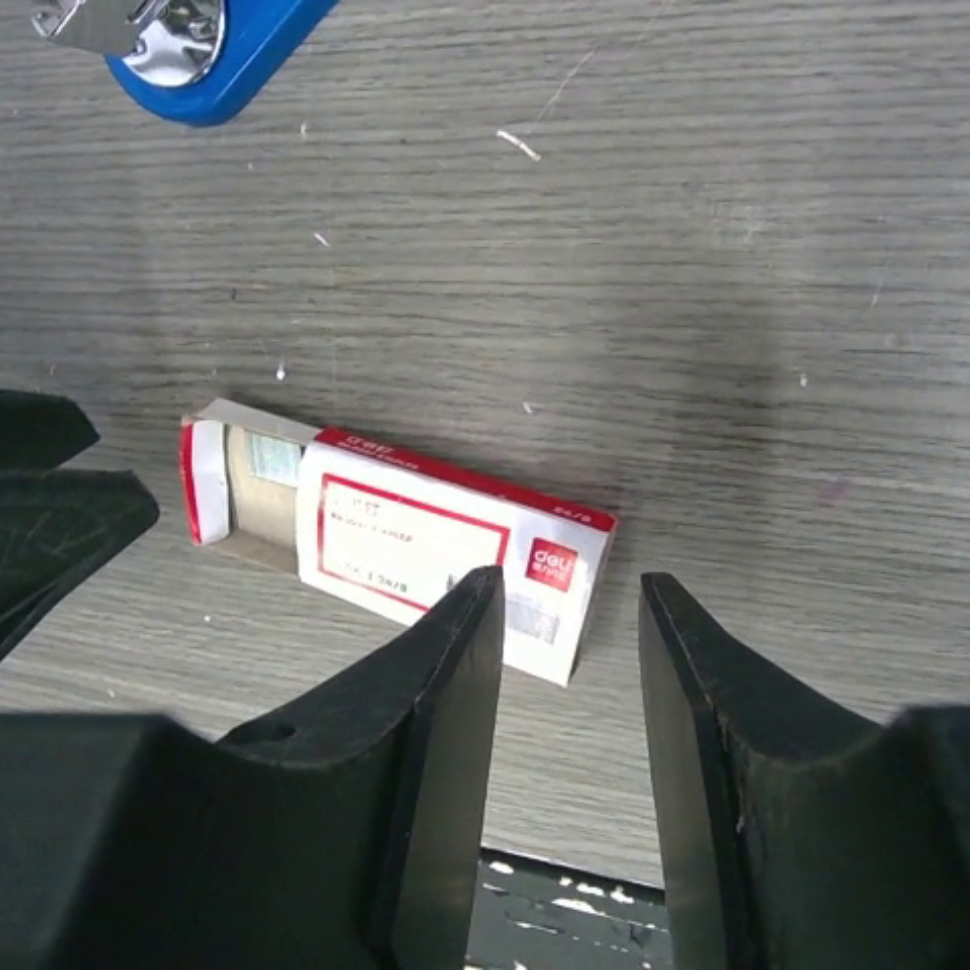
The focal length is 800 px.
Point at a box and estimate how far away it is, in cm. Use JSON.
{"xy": [378, 524], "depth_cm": 17.2}
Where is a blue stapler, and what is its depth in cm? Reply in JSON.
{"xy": [190, 59], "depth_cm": 15.3}
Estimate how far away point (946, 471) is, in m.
0.148
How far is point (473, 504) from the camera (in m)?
0.166
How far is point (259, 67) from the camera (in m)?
0.156
